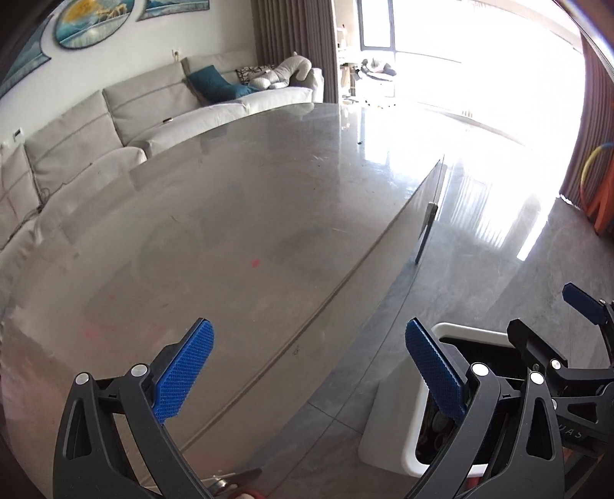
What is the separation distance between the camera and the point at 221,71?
1533 millimetres

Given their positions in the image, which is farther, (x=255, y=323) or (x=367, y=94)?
(x=367, y=94)

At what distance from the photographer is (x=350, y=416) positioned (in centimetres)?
42.9

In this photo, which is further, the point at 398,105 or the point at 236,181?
the point at 398,105

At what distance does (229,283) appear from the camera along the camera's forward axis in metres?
0.190

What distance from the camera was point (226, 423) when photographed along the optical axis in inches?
4.91

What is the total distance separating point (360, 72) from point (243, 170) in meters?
3.517

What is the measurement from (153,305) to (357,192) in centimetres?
25.4

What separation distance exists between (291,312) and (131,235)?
0.256 m

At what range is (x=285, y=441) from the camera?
393 mm

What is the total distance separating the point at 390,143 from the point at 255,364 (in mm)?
447

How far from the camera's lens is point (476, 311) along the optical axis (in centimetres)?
57.4

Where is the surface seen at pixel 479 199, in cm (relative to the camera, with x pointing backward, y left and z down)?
(-103.8, -96.0, -32.7)

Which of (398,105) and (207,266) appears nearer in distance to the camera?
(207,266)

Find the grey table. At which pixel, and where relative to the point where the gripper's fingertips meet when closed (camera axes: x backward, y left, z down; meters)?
(230, 215), offset (-0.130, 0.088, -0.083)

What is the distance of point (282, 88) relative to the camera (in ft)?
5.074

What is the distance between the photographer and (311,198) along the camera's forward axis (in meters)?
0.272

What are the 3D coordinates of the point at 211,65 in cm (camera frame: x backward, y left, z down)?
(-141.8, 83.9, -167.6)

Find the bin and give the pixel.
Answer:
[388,434]
